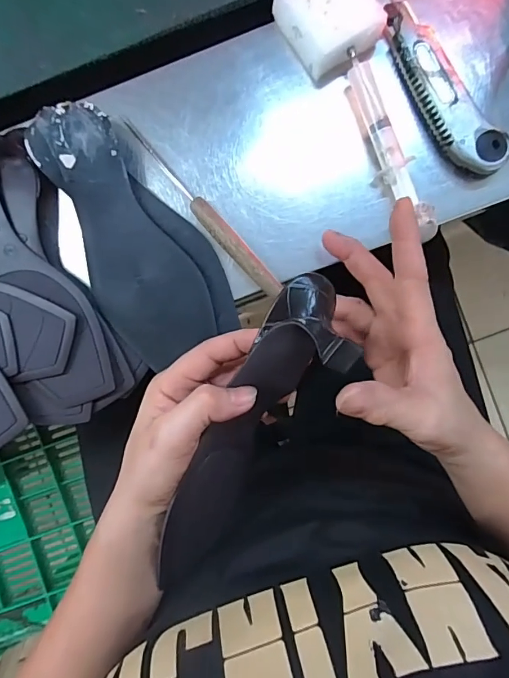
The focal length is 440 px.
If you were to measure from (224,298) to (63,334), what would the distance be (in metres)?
0.125

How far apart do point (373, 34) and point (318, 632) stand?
0.383 metres

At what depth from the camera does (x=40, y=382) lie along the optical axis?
35.2 cm

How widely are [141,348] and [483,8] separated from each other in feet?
1.257

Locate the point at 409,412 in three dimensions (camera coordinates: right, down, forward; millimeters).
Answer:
(86, 41, 242)

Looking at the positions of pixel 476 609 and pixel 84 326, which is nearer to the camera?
pixel 476 609

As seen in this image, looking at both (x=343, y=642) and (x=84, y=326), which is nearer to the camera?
(x=343, y=642)

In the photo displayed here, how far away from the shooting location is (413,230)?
0.840ft

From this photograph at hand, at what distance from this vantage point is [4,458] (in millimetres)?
614

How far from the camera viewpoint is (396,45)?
12.82 inches

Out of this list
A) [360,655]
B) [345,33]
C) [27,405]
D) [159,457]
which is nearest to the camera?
[360,655]

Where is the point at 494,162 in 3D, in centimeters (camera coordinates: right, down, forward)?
(18.2, -13.4, 32.1)

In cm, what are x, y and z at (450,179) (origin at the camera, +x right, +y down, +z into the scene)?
(15.7, -12.8, 34.1)

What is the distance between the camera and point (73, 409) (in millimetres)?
355

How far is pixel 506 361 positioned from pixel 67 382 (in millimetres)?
1144

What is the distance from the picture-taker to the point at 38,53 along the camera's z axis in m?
0.377

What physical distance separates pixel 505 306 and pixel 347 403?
3.583 feet

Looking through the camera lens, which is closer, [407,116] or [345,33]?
[345,33]

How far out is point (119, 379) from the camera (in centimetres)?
35.5

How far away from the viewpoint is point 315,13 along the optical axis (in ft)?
1.033

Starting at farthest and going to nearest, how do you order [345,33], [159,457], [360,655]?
[345,33], [159,457], [360,655]

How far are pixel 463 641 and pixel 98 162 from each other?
36.0cm

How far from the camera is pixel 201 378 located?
283 mm
